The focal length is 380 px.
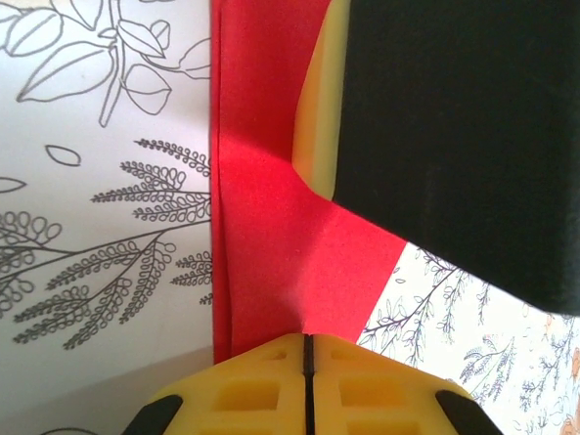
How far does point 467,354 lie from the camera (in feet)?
0.520

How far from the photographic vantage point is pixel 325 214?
0.106 meters

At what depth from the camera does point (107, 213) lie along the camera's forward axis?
7.1 cm

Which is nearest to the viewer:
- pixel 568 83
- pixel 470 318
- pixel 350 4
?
pixel 568 83

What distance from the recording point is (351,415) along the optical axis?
58mm

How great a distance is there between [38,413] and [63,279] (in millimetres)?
22

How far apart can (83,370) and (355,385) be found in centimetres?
4.9

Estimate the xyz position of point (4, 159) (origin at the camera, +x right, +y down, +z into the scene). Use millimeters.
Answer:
(-46, -9, 62)

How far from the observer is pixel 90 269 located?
70mm

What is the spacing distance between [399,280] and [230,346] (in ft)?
0.217

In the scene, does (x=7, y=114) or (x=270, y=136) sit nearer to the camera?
(x=7, y=114)

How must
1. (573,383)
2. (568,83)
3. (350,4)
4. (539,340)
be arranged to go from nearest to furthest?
(568,83), (350,4), (539,340), (573,383)

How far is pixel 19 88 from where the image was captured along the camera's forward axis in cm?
6.3

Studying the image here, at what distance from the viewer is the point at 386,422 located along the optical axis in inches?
2.25

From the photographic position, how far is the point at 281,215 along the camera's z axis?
9.7 centimetres

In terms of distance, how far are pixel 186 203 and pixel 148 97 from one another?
0.074ft

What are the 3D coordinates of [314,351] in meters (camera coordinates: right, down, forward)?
(0.005, 0.028, 0.079)

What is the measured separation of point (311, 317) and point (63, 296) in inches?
2.33

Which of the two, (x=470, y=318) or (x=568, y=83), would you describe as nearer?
(x=568, y=83)

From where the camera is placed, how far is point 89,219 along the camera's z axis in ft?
0.228

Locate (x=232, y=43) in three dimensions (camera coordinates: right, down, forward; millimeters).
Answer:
(-13, -40, 88)

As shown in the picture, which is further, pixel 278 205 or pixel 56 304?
pixel 278 205

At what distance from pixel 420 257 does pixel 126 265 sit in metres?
0.101
